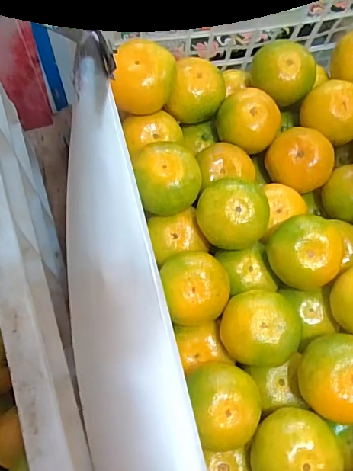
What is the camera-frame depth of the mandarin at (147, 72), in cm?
41.8
